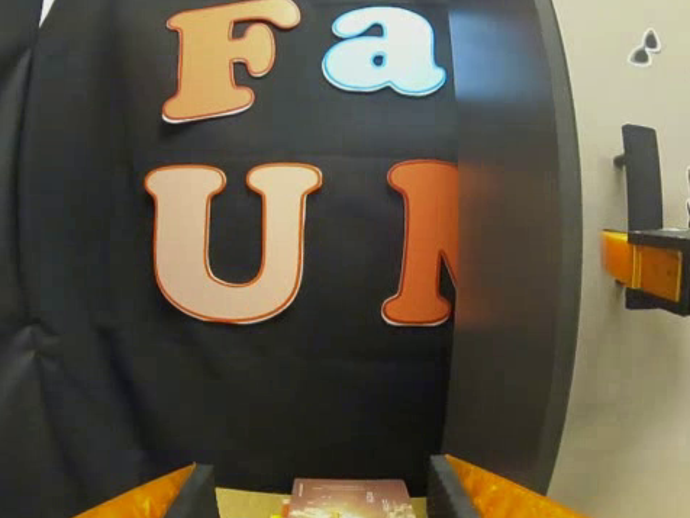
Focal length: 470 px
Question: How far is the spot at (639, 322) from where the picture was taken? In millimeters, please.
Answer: 297 millimeters

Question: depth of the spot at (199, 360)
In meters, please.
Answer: 0.796 meters

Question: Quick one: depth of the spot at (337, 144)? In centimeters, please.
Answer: 79.0 centimeters

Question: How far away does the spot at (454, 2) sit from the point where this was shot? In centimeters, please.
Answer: 59.8 centimeters

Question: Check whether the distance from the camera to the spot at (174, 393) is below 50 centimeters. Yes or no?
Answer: no

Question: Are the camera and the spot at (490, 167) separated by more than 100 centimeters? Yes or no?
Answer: no

